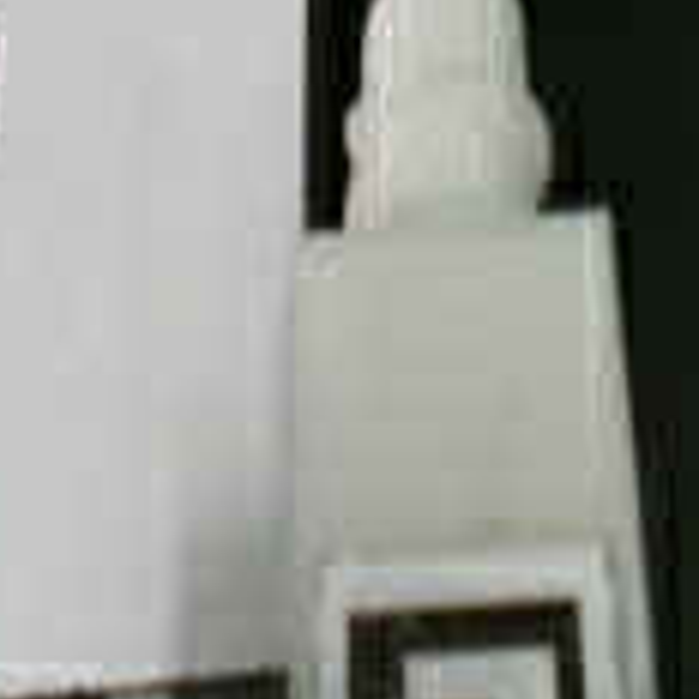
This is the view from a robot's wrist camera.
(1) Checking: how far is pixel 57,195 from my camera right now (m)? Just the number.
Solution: 0.13
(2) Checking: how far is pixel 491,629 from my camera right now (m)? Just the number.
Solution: 0.08
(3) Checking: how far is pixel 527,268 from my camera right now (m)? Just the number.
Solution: 0.09
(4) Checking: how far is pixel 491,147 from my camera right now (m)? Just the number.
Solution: 0.09
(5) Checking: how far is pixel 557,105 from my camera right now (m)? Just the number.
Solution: 0.13
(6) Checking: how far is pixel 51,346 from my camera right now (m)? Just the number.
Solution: 0.13
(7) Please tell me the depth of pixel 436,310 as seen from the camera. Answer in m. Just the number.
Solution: 0.09
